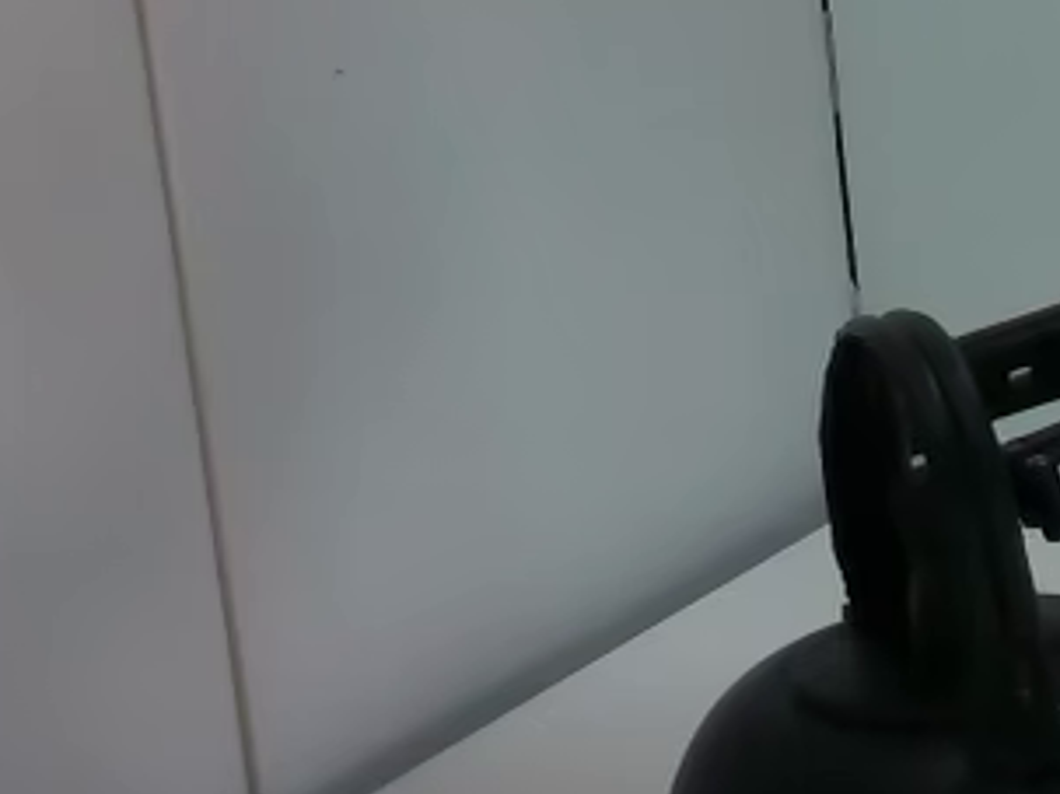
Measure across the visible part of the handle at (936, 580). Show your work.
Actual size ≈ 7.8 cm
Endpoints: (879, 315), (970, 739)
Apparent size = √((970 − 879)² + (739 − 315)²) = 434 px
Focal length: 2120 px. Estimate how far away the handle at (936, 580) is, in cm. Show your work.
Depth = focal length × actual size / apparent size = 2120 × 7.8 / 434 = 38.1 cm
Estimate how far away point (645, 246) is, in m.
0.800
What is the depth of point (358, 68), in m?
0.664
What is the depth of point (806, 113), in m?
0.912
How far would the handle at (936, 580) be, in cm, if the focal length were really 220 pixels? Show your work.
Depth = focal length × actual size / apparent size = 220 × 7.8 / 434 = 4.0 cm
